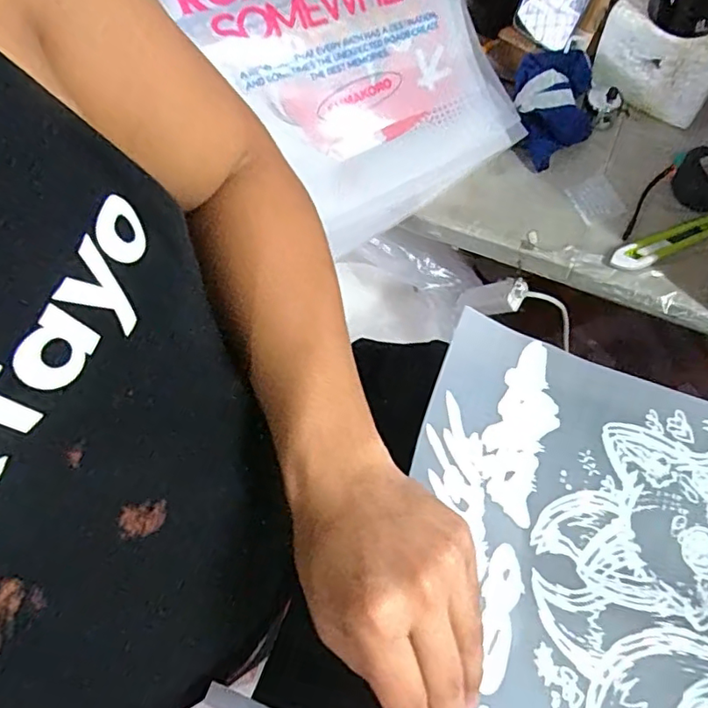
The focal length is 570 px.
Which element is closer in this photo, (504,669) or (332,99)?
(504,669)

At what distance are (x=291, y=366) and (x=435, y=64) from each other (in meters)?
0.519

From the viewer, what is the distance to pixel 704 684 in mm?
354

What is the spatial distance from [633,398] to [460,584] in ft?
0.794

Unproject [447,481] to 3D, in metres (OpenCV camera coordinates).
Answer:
(0.061, 0.081, 0.361)

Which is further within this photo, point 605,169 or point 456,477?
point 605,169

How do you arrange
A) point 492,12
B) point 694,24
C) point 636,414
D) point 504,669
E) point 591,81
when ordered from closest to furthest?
point 504,669
point 636,414
point 694,24
point 591,81
point 492,12

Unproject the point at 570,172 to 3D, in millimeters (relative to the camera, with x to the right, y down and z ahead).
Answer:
(261, -219, 641)

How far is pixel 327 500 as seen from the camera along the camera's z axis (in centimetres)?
29.0

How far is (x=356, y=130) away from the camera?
65.7 cm

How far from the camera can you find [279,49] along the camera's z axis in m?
0.599

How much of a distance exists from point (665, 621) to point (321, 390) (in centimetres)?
28.7

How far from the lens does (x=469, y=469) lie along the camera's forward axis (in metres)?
0.377

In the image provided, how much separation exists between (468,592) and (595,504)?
0.172 metres

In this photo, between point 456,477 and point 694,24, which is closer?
point 456,477

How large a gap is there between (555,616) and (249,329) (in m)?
0.265

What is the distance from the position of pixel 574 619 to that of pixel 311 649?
18.0 cm

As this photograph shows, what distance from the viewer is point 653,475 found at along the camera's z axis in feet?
1.316

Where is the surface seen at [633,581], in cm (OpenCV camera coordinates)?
(19.6, 15.9, 37.8)

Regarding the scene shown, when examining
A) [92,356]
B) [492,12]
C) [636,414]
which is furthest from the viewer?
[492,12]

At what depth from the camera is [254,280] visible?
1.035ft

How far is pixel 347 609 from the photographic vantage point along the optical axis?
0.824ft

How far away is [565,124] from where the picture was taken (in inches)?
24.67
